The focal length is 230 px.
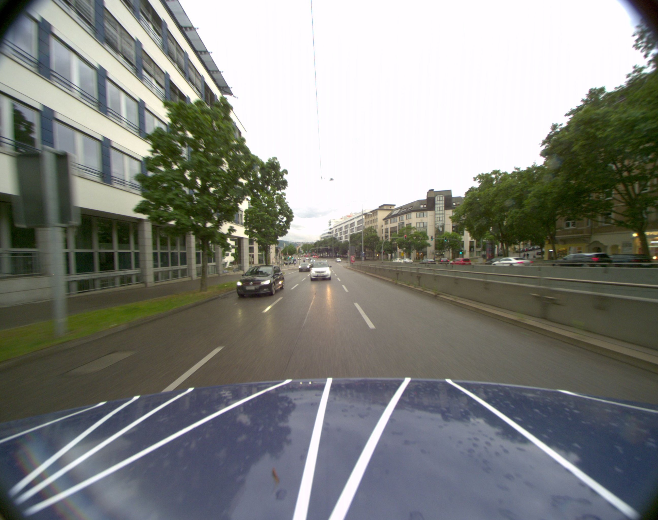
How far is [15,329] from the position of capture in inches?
239

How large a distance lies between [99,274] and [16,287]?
5.60m

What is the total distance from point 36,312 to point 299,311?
8986 mm

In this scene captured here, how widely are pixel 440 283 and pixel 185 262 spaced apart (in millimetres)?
22001

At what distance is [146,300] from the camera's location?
34.5 ft

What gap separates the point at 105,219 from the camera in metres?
13.8

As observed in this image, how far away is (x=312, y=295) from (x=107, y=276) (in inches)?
429

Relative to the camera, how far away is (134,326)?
20.1ft

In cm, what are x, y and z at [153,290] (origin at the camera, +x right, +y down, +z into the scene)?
(-1044, 167, 1367)

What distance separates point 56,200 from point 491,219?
4853cm

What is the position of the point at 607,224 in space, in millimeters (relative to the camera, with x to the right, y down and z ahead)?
(30042, -4154, 25002)

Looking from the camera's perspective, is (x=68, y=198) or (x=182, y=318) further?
(x=182, y=318)

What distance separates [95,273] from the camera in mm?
13331

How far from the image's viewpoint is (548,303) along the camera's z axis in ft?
15.4

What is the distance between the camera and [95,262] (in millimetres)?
13306

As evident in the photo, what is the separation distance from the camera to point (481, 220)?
125 ft

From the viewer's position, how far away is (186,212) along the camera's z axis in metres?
9.94

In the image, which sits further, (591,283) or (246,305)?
(591,283)

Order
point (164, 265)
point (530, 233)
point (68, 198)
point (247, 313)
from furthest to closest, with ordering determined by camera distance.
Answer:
point (530, 233) → point (164, 265) → point (247, 313) → point (68, 198)

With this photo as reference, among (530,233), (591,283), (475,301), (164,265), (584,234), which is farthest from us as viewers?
(530,233)

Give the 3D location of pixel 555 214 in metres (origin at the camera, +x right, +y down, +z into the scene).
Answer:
(28.13, -6.02, 28.92)

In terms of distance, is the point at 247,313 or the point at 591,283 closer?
the point at 247,313

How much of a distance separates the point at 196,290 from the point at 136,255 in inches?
272
